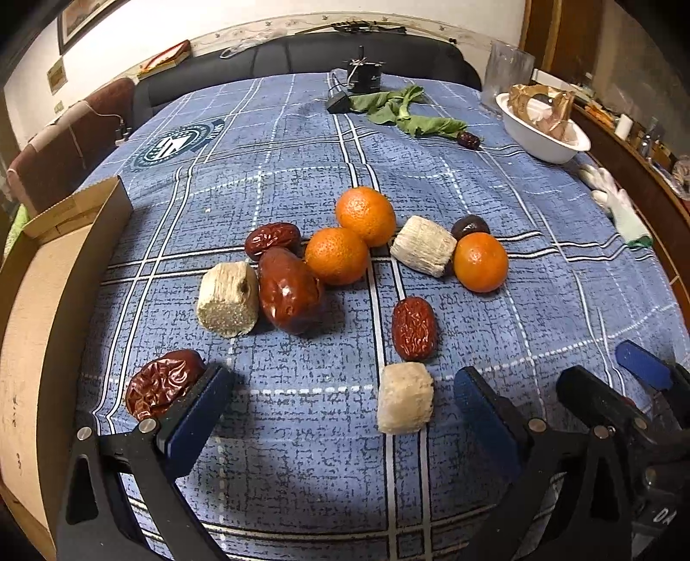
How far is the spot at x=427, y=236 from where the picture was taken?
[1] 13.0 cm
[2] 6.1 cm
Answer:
1
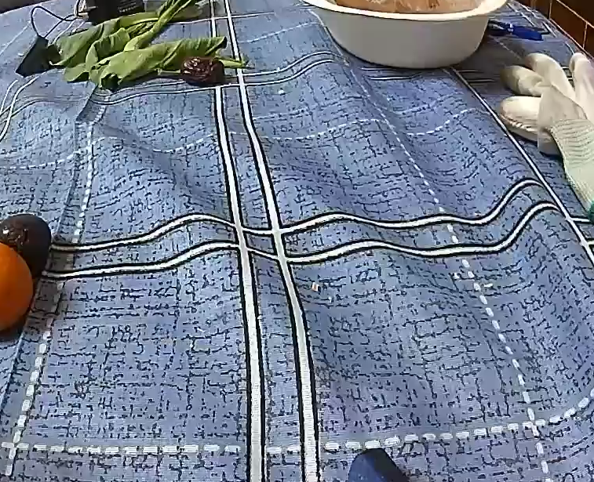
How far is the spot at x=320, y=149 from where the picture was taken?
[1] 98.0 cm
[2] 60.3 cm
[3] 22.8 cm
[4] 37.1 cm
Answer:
3
